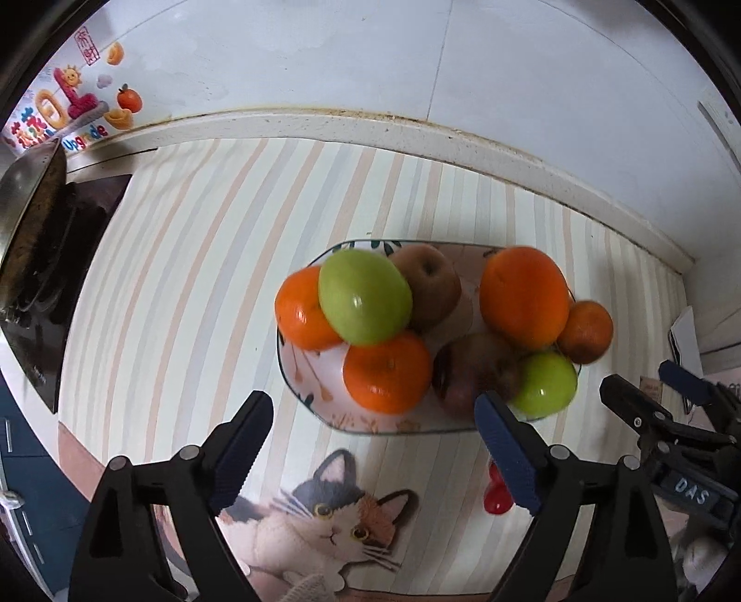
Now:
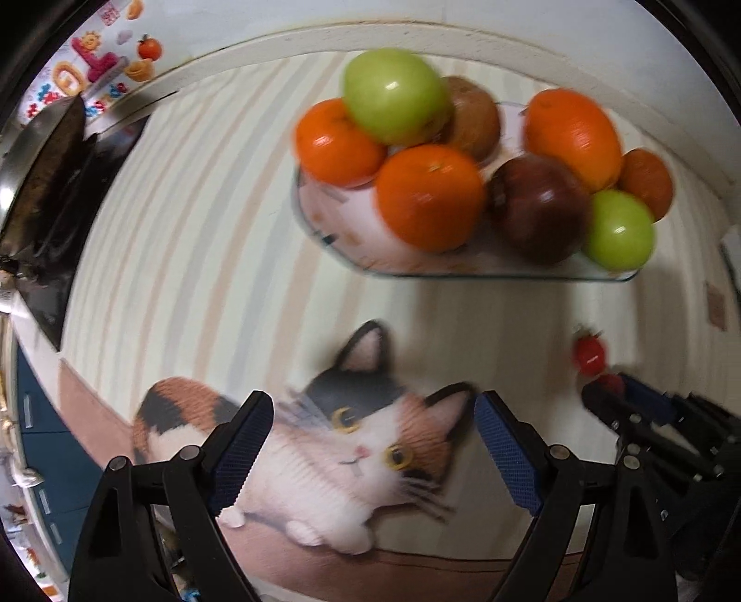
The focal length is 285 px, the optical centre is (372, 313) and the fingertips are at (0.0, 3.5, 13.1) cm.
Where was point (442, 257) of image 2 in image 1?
[393, 416]
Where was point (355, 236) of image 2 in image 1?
[326, 392]
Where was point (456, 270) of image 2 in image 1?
[402, 427]
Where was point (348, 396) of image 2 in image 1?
[325, 495]
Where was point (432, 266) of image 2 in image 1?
[384, 424]
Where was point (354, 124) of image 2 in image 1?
[327, 320]
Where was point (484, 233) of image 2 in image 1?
[428, 396]
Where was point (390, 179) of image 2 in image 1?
[354, 368]
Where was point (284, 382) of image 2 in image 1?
[277, 485]
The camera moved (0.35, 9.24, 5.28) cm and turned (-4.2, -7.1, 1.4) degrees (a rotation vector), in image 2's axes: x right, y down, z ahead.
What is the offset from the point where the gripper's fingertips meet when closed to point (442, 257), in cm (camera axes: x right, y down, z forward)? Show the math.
Same point in image 1: (393, 416)
Lens distortion: small
With the camera's turn undone = (393, 416) rotated by (4.2, 7.1, -1.4) degrees = (430, 394)
Disparity in y = 394 - 257 = 137 px
Pixels from centre = 394 - 313 = 81 px
Depth = (focal length · move down - pixels from centre · move ahead) / disparity = (285 · 9.24 - 81 · 5.28) / 137 = (2633.4 - 427.68) / 137 = 2205.72 / 137 = 16.1 cm
Right of the camera ≈ 4.1 cm
Down from the camera ≈ -3.3 cm
From the fingertips = (right, down, depth) - fingertips = (4.1, -3.3, 16.1) - (0.0, 3.5, 13.1) = (4.1, -6.8, 3.0) cm
Between the fingers? no
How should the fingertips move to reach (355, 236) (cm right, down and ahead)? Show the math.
Same point in image 1: (326, 392)
Lens distortion: small
With the camera's turn undone = (326, 392) rotated by (4.2, 7.1, -1.4) degrees = (364, 370)
Disparity in y = 370 - 236 = 134 px
Pixels from centre = 370 - 313 = 57 px
Depth = (focal length · move down - pixels from centre · move ahead) / disparity = (285 · 9.24 - 57 · 5.28) / 134 = (2633.4 - 300.96) / 134 = 2332.44 / 134 = 17.4 cm
Right of the camera ≈ -1.1 cm
Down from the camera ≈ -4.9 cm
From the fingertips = (right, down, depth) - fingertips = (-1.1, -4.9, 17.4) - (0.0, 3.5, 13.1) = (-1.1, -8.4, 4.3) cm
Between the fingers? no
